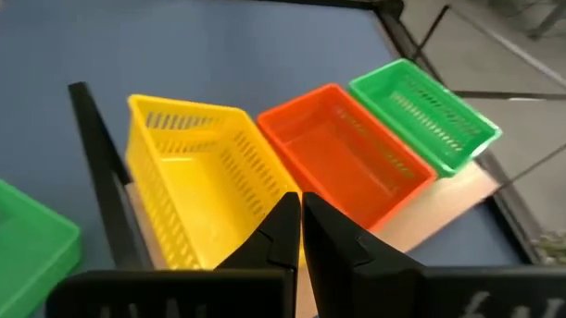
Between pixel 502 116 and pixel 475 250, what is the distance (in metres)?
1.871

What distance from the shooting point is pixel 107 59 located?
0.458 meters

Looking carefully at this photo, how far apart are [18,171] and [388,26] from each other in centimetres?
69.2

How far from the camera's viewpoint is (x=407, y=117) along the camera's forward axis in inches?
16.63

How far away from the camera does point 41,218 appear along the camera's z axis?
0.889ft

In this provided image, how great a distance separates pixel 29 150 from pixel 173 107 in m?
0.238

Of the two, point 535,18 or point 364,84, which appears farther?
point 535,18

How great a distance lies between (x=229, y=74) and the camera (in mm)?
482

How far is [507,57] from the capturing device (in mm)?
2286

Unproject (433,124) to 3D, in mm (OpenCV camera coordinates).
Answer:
(197, -46, 399)

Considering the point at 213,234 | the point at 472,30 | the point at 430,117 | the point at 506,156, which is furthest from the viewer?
the point at 472,30

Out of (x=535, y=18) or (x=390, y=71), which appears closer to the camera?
(x=390, y=71)

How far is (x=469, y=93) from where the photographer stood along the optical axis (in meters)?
1.921

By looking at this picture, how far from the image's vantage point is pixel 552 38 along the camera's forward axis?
8.554ft

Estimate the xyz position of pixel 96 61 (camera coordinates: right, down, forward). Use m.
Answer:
(-0.283, -0.148, 0.451)

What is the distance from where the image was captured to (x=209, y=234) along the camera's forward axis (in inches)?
10.20

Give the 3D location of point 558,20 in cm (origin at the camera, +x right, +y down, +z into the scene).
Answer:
(232.4, -116.9, 257.0)

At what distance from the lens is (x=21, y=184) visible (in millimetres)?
321

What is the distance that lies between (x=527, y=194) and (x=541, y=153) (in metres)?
0.363

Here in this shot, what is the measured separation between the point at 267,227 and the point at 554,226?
185.9 centimetres

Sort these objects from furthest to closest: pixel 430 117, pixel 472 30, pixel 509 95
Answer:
1. pixel 472 30
2. pixel 509 95
3. pixel 430 117

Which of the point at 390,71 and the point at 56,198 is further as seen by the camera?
the point at 390,71

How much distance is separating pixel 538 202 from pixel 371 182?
1.620 metres
